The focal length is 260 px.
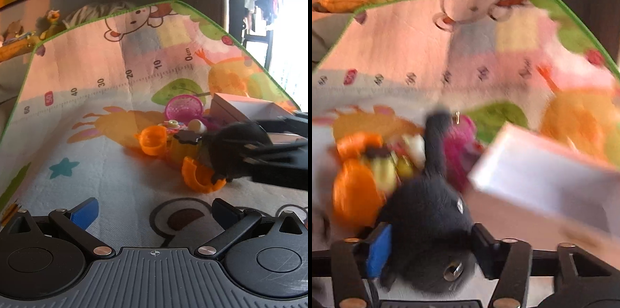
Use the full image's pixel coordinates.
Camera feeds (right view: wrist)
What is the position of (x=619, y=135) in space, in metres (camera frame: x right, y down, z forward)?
(0.290, -0.036, 0.429)

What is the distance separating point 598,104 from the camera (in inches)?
17.76

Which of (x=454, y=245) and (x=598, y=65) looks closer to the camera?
(x=454, y=245)

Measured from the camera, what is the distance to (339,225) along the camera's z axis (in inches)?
8.17

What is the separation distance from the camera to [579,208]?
1.109 ft

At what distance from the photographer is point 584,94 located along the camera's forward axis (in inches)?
18.22

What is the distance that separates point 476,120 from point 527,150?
0.631ft

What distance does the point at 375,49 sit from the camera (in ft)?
2.216

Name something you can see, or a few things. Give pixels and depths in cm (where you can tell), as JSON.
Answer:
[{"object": "black plush toy", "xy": [426, 210]}, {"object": "open white box", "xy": [517, 207], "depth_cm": 19.5}]

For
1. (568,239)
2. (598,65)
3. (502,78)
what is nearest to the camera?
(568,239)

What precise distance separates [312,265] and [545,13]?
0.620 m

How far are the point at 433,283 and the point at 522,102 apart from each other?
1.463ft

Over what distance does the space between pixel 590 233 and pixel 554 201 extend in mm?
160

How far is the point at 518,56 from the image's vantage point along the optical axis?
20.68 inches

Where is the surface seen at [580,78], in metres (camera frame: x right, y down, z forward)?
(0.230, -0.149, 0.468)

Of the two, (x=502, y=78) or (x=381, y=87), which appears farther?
(x=381, y=87)

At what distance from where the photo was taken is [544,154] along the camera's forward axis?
358mm

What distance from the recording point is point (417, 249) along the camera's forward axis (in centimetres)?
11.7
